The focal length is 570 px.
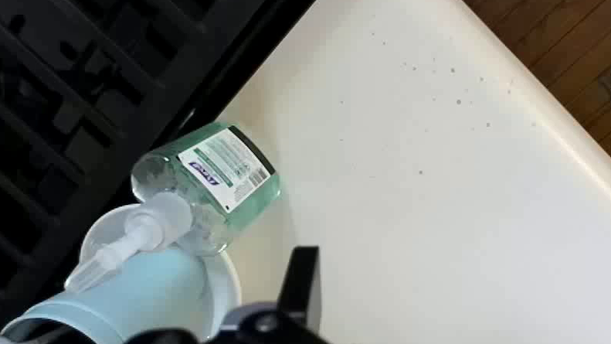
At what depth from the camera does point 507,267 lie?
1.353 ft

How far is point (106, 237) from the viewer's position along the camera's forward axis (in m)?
0.465

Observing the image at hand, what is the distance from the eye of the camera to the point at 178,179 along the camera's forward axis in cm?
34.9

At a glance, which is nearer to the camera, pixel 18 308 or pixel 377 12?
pixel 377 12

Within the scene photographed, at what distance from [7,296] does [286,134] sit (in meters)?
0.292

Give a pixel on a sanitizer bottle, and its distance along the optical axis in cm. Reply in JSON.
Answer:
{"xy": [216, 183], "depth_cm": 36.4}

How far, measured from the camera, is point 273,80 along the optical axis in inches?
16.60

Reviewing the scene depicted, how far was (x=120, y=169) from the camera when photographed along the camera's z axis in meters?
0.444

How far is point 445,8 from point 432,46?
25mm

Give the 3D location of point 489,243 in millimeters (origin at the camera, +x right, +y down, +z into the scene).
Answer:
(138, 53, 412)

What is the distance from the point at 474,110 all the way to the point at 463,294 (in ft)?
0.481

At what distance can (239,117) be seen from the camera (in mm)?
438

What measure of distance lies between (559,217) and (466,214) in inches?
2.61

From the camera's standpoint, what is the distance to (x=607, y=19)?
1056mm

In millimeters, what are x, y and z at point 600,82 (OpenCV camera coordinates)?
(591, -181, 1089)

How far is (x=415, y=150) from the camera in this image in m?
0.409

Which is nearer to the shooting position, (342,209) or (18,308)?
(342,209)

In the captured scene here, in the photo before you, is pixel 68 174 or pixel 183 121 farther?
pixel 68 174
